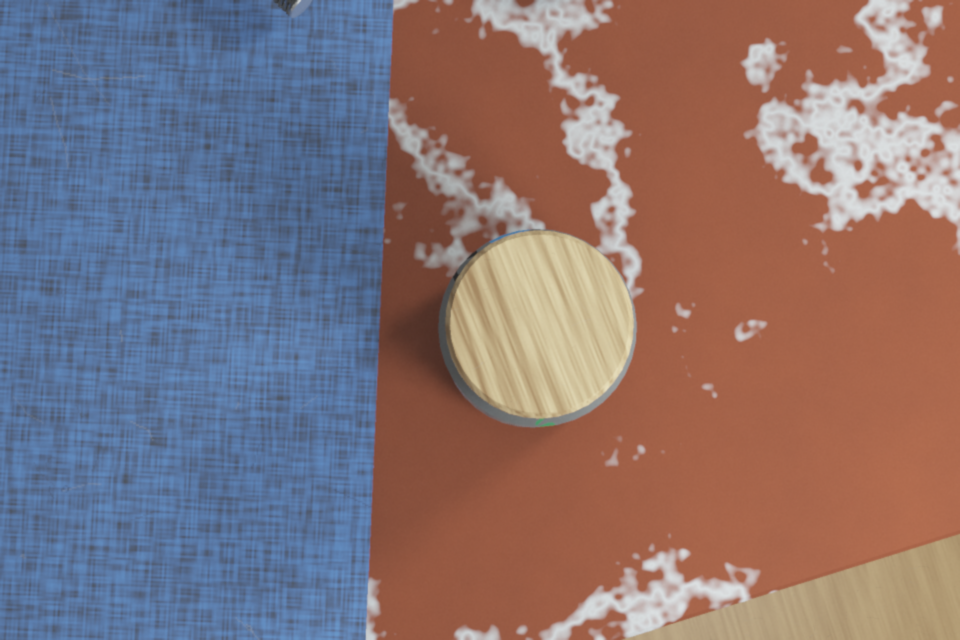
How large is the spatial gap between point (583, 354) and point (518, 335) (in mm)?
26

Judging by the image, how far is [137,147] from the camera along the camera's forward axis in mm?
653

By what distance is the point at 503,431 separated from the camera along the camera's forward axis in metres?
0.643

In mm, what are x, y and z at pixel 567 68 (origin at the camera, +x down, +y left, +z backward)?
(-116, -41, -657)

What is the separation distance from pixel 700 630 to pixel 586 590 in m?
0.786

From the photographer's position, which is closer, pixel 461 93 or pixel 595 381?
pixel 595 381

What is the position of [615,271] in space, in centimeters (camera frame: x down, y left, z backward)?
(-1.9, -5.3, -55.2)

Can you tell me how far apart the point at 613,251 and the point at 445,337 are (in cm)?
11.9

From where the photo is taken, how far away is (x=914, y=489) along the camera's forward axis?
0.641 meters

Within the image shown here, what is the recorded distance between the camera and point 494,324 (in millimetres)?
549

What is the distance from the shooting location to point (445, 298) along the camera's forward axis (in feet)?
1.867

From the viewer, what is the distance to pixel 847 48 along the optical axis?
65.8 centimetres

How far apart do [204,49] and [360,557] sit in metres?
0.244

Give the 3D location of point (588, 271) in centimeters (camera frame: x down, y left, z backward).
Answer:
(-1.9, -4.2, -55.1)

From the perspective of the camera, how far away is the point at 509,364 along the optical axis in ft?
1.798

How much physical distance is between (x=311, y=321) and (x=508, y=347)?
0.433 feet

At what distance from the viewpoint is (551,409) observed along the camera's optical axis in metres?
0.547

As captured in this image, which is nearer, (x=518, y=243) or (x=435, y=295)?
(x=518, y=243)

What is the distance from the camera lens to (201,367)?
64.5 centimetres

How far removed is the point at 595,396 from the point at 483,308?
5.5cm
